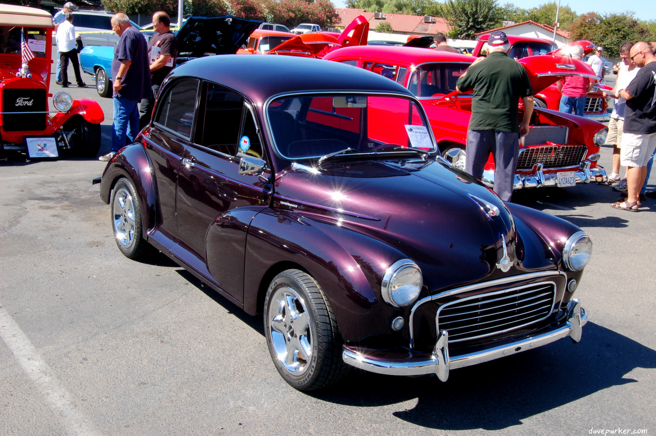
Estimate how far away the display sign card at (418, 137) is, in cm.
426.6
